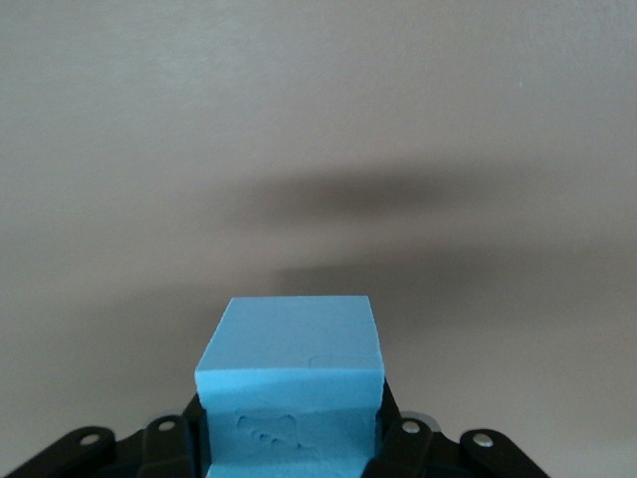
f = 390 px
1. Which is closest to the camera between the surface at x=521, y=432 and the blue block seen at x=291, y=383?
blue block seen at x=291, y=383
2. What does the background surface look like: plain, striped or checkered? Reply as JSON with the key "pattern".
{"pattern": "plain"}
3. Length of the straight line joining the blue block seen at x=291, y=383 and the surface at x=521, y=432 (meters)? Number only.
0.274
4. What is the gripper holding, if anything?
A light blue block
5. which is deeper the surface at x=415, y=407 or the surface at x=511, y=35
surface at x=415, y=407
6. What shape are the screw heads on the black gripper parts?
The screw heads are round.
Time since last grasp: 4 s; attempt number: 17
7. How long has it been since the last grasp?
It has been 4 seconds since the last grasp.
